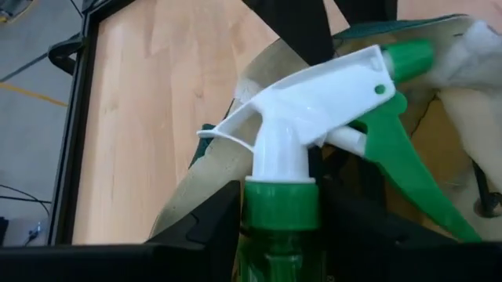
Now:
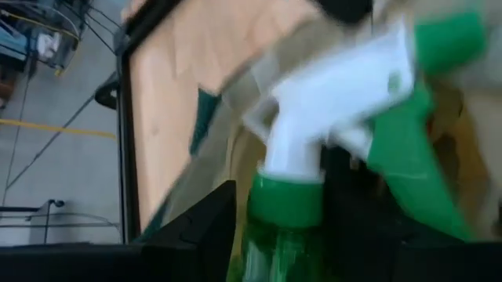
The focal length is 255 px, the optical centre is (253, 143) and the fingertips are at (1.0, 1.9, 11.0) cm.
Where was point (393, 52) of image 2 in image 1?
[374, 65]
